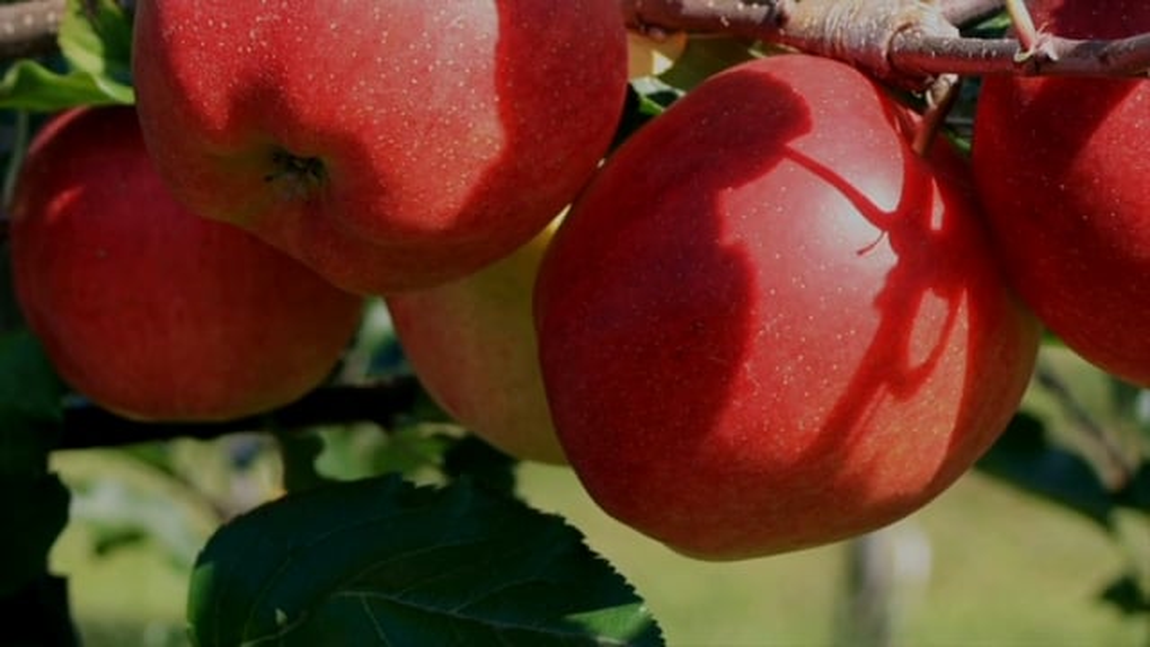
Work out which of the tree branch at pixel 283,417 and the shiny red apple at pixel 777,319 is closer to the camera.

That's the shiny red apple.

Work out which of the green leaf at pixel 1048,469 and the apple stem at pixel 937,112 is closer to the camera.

That's the apple stem.

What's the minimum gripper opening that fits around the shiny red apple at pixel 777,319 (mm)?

Something like 71 mm.

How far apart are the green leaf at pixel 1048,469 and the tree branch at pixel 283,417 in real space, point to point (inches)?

Approximately 7.9 in.

